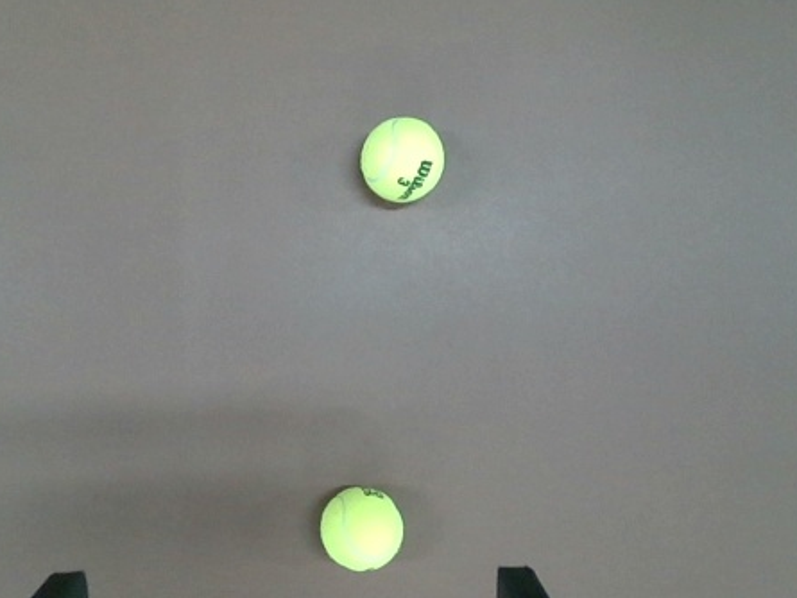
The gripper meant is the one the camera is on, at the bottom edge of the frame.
- How much higher or lower than the tool line is the tennis ball at 403,156, as seen by the wrist camera? I need it in centimetres.
- 15 centimetres up
- How far to the side of the end effector does the tennis ball at 403,156 lie? I need it in centimetres.
- 7 centimetres right
- Does the TCP fall short of the tennis ball at 403,156 after 100 centimetres along its heading?
- nope
